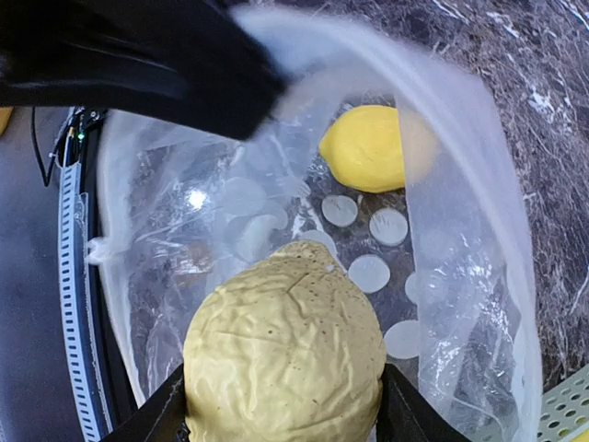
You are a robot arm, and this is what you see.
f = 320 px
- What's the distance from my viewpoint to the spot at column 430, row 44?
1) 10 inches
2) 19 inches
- 1)
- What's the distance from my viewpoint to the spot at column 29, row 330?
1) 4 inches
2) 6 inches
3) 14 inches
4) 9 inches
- 3)
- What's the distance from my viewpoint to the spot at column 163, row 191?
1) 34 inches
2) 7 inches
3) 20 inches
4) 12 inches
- 4)
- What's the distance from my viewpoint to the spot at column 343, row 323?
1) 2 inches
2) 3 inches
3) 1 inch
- 2)
